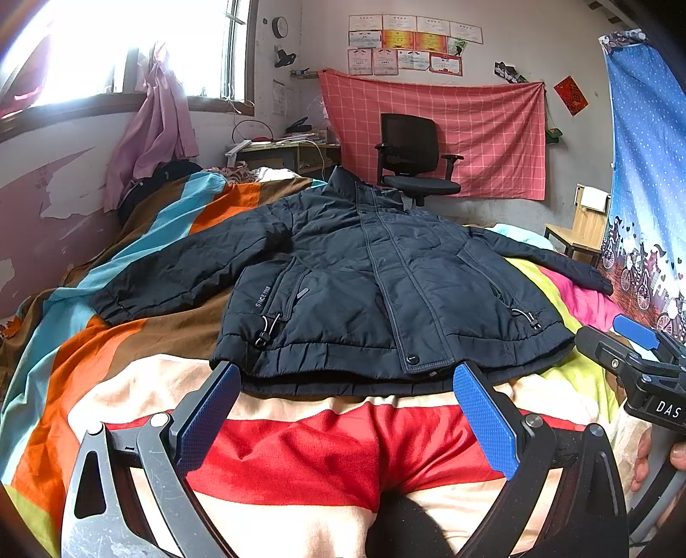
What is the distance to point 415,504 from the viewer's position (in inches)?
7.14

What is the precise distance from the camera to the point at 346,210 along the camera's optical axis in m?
0.697

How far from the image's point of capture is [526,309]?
352 mm

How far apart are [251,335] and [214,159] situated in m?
1.061

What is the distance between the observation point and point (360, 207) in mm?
724

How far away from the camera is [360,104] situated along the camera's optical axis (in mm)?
1658

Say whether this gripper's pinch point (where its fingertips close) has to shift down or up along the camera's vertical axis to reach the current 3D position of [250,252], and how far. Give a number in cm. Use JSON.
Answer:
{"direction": "up", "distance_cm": 10.3}

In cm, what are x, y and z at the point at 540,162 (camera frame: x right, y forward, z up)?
(164.5, 155.0, 105.3)

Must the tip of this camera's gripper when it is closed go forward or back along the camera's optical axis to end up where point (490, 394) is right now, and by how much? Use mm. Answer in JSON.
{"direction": "back", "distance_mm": 51}

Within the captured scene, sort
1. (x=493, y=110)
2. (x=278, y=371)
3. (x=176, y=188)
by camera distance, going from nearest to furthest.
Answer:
(x=278, y=371), (x=176, y=188), (x=493, y=110)

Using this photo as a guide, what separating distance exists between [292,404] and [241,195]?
67.4cm

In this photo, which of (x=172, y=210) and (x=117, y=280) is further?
(x=172, y=210)

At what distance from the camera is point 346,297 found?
1.144ft

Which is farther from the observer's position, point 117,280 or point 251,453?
point 117,280

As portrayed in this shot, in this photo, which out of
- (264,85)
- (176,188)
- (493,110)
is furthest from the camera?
(493,110)

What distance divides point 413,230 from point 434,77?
181.9 centimetres

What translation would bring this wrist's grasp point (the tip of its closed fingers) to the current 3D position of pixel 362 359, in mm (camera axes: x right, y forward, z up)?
(22, 154, -43)

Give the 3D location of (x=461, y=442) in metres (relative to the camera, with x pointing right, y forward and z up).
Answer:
(0.119, 0.211, -0.154)

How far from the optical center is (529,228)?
1.865 metres

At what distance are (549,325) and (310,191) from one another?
0.680 metres

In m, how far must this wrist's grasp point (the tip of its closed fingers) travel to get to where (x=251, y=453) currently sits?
0.133

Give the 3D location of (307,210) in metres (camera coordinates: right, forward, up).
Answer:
(-0.098, 0.696, 0.211)

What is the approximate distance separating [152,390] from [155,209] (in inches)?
22.50

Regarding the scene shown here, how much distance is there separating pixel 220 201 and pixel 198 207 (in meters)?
0.070

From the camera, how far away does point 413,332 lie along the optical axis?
321 millimetres

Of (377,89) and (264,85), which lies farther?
(377,89)

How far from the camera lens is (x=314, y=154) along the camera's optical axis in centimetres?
122.7
